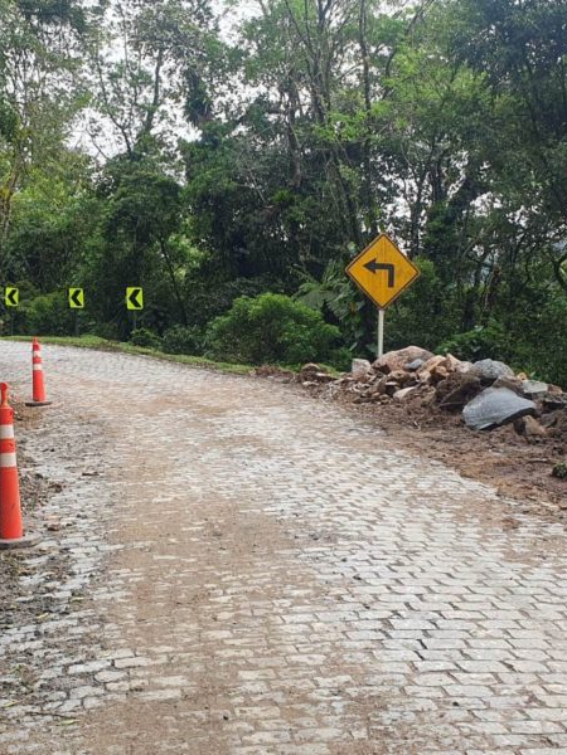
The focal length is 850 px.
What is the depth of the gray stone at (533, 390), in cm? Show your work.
Opposite edges: (521, 389), (548, 389)
Physical size ≈ 35.3 cm
Size in pixels = 548 − 521 = 27 px
Depth = focal length × physical size / size in pixels = 850 × 35.3 / 27 = 1111.3 cm
